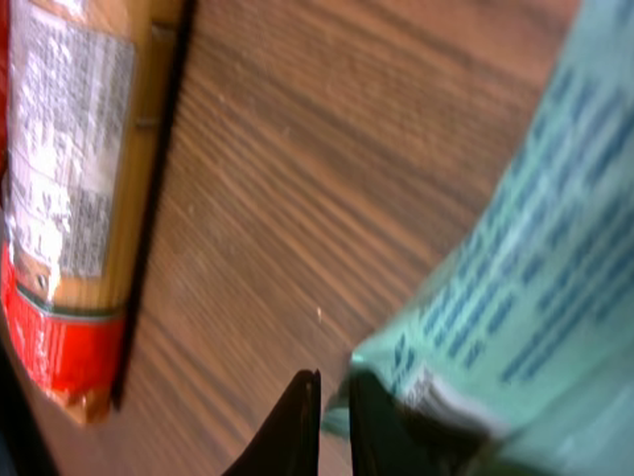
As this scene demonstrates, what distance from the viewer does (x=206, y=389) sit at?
5.78 inches

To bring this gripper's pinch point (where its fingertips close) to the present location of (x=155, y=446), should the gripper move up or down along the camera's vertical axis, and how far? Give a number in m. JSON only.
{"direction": "down", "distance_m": 0.052}

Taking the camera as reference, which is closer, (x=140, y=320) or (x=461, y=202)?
(x=461, y=202)

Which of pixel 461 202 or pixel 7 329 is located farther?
pixel 7 329

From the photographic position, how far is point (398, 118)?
84 millimetres

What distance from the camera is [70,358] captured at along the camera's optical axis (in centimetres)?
17.0

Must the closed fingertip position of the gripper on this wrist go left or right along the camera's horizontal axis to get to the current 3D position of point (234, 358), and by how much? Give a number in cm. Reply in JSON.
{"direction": "left", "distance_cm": 3.0}

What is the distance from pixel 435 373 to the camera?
73 mm

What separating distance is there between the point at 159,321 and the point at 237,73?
9.8cm

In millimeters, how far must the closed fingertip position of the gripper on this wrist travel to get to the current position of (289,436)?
32

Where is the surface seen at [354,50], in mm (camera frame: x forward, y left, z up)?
(90, -8, 39)

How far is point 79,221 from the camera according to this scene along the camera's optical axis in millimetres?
143

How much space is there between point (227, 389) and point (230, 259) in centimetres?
4.3

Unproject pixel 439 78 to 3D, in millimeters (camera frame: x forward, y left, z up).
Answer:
(78, -23, 29)

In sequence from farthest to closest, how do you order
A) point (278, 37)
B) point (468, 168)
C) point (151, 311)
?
1. point (151, 311)
2. point (278, 37)
3. point (468, 168)

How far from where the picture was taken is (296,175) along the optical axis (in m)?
0.106

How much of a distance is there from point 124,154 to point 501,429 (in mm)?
125

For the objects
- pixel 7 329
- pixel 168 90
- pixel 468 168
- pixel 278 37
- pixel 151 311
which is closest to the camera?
pixel 468 168

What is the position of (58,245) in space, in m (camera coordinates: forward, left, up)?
(0.147, 0.086, -0.002)

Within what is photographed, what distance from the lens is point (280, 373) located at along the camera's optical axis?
0.119 m

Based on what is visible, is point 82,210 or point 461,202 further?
point 82,210

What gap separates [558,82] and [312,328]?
75 millimetres

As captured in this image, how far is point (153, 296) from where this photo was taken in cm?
16.4

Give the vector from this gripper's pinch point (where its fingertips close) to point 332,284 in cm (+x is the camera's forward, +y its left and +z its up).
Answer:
(0.7, 0.1, 2.3)

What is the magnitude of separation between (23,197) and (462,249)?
0.476 ft

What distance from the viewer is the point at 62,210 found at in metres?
0.141

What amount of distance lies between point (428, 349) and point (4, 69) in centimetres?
15.8
